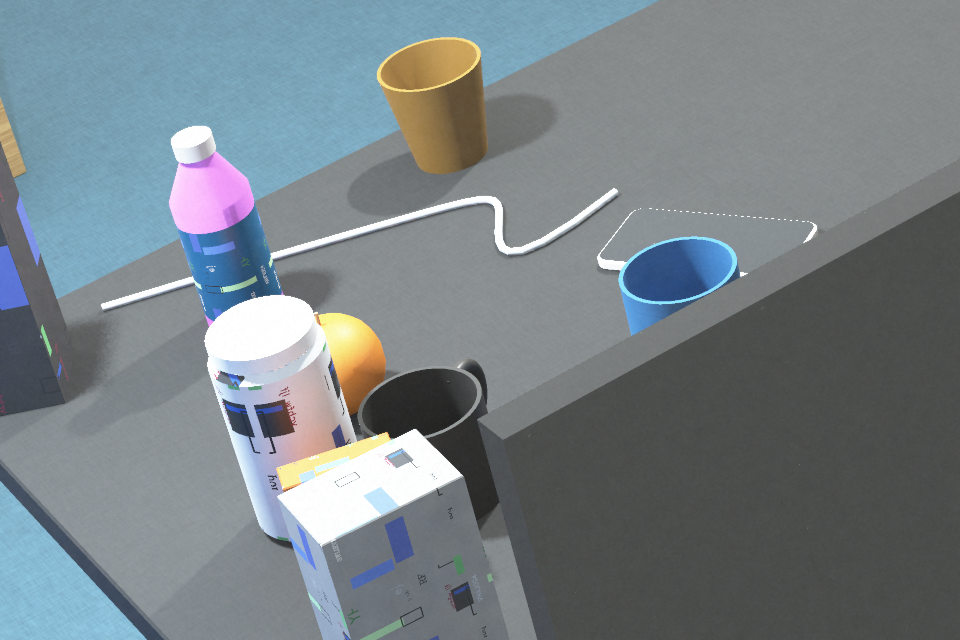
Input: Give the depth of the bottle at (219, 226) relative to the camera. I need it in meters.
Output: 2.16
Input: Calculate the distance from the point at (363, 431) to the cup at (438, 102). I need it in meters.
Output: 0.43
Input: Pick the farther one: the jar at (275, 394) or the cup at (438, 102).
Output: cup
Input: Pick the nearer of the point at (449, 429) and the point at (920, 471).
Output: point at (920, 471)
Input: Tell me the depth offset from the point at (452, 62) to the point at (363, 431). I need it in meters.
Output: -0.42
